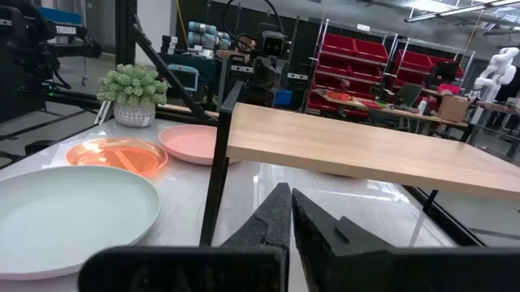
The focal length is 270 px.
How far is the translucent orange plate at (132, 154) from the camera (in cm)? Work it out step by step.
True size: about 16.0 cm
Edge pixels: (73, 147), (166, 160)
Size in the image = sqrt((166 - 73)^2 + (160 - 147)^2) = 94 px
Distance = focal length * true size / size in the image = 270 * 16.0 / 94 = 46.0 cm
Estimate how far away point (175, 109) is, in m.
0.759
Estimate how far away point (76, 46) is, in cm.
81.4
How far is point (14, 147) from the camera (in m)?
0.463
